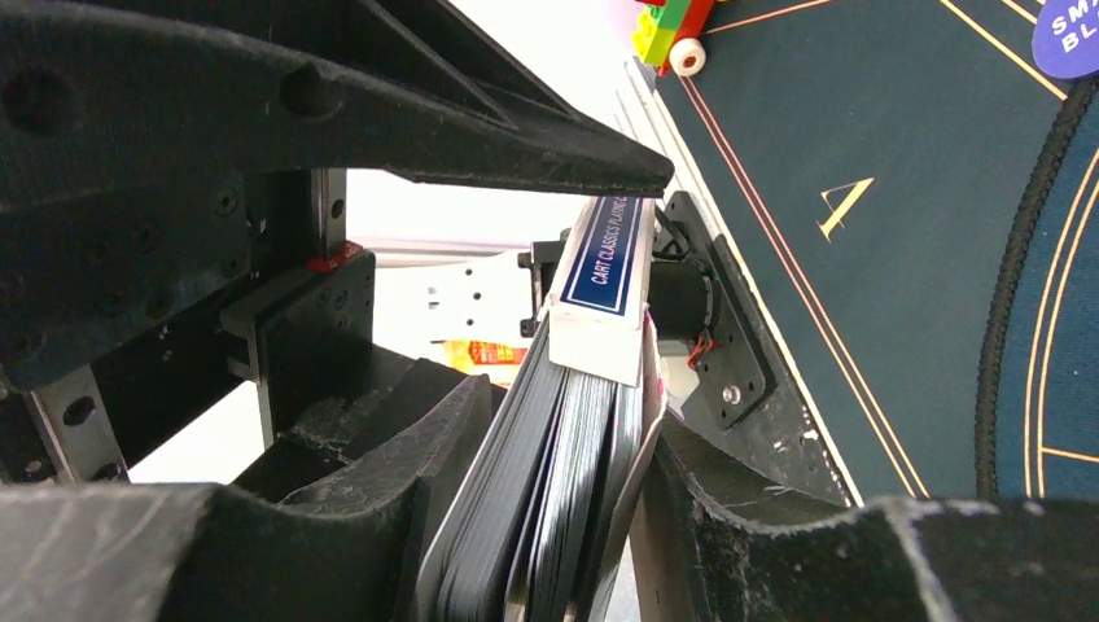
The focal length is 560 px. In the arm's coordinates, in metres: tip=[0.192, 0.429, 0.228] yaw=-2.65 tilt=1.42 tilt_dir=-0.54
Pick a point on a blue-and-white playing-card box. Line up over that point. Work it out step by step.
Blue-and-white playing-card box: pixel (600, 281)
Spot straight below the gripper: (552, 418)
Gap right in the picture: about 0.035 m
Gap up in the picture: about 0.028 m
Picture right, in the arm's axes = (cos(yaw), sin(yaw)) = (cos(-2.65), sin(-2.65)) = (-0.882, -0.472)
Picture up, in the arm's axes = (-sin(yaw), cos(yaw)) = (0.472, -0.882)
Move = gap right * picture right + gap up * picture up = 0.035 * (-0.882, -0.472) + 0.028 * (0.472, -0.882) = (-0.018, -0.041) m
Target = tip + move = (0.192, 0.429) + (-0.018, -0.041) = (0.174, 0.388) m
Distance to move = sqrt((-0.018)^2 + (-0.041)^2) = 0.045 m
Lined up already (within 0.02 m)? 0.045 >= 0.02, so no
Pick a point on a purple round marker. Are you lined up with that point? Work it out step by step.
Purple round marker: pixel (1065, 29)
Spot straight below the gripper: (552, 418)
Gap right in the picture: about 0.024 m
Gap up in the picture: about 0.145 m
Picture right, in the arm's axes = (cos(yaw), sin(yaw)) = (cos(-2.65), sin(-2.65)) = (-0.882, -0.472)
Picture up, in the arm's axes = (-sin(yaw), cos(yaw)) = (0.472, -0.882)
Move = gap right * picture right + gap up * picture up = 0.024 * (-0.882, -0.472) + 0.145 * (0.472, -0.882) = (0.047, -0.139) m
Target = tip + move = (0.192, 0.429) + (0.047, -0.139) = (0.239, 0.290) m
Distance to move = sqrt(0.047^2 + (-0.139)^2) = 0.147 m
Lined up (within 0.02 m)? 0.147 >= 0.02, so no
